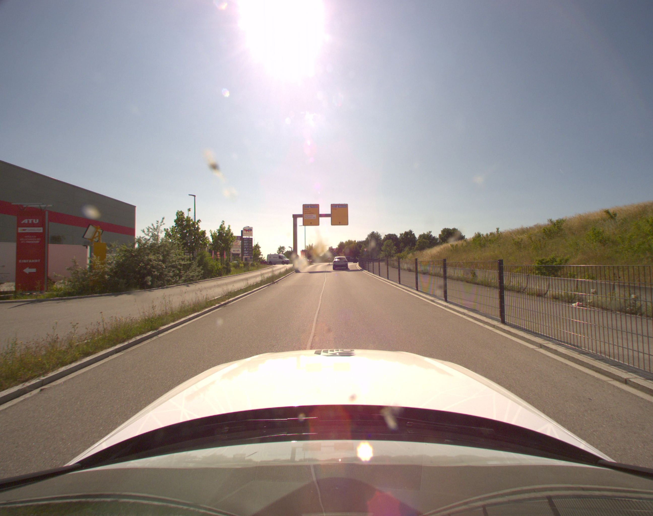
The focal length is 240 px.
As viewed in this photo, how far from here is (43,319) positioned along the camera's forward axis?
21.6ft

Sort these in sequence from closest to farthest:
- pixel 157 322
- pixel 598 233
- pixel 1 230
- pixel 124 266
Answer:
1. pixel 157 322
2. pixel 124 266
3. pixel 598 233
4. pixel 1 230

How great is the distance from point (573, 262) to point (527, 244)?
676 centimetres

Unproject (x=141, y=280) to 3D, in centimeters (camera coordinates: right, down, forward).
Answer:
(-963, 119, 1243)

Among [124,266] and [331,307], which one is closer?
[331,307]

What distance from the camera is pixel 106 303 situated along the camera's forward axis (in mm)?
8897

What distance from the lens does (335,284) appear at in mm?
14044

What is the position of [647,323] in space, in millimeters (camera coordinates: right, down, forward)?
(7200, 1507, 5561)

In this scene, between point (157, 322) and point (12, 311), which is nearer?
point (157, 322)

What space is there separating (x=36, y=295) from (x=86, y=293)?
153 cm

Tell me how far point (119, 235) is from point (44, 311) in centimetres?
2930

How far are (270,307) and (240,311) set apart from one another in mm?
922

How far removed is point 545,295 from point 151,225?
19012 millimetres

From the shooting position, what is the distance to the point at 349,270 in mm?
25951

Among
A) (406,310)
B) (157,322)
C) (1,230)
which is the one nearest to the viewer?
(157,322)

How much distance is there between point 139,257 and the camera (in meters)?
12.5

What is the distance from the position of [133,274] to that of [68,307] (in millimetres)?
4149

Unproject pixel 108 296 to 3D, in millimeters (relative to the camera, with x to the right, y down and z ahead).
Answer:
(-9464, 1662, 10389)

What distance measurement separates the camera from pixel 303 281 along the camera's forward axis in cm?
1705

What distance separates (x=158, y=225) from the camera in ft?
46.1

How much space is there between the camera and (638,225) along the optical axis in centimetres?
1276

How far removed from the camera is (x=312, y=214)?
33.9 metres

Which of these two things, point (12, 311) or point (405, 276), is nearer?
point (12, 311)
